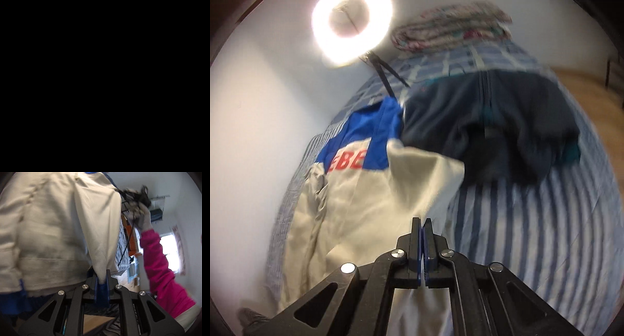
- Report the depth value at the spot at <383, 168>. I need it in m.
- About 0.289 m.
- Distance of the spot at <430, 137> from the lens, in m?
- About 0.230 m.
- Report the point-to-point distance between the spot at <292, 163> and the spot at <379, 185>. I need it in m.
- About 0.545 m.
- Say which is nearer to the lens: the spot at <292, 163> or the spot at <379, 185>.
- The spot at <379, 185>.
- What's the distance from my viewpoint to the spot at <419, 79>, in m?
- About 0.525 m.
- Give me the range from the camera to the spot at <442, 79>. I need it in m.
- About 0.274 m.
